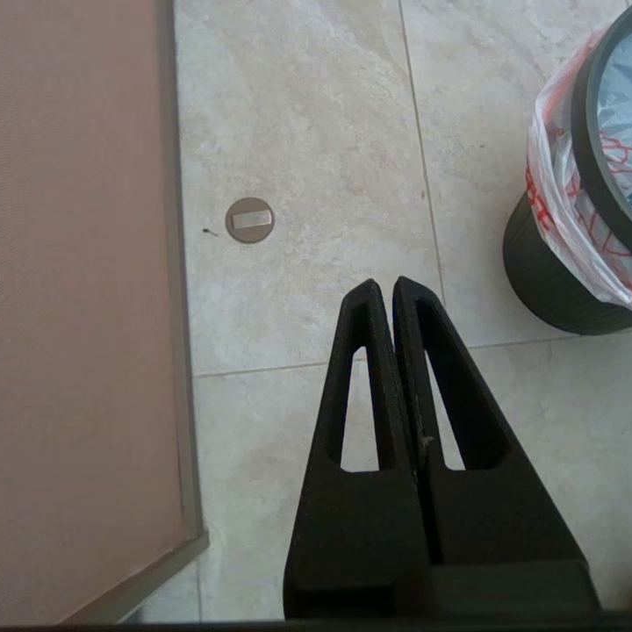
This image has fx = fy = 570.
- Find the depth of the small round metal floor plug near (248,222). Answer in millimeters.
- around 702 mm
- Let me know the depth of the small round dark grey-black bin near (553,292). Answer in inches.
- around 23.1 in
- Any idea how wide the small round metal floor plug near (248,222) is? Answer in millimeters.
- around 59 mm
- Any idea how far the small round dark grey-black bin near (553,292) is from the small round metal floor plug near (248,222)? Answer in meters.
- around 0.362 m
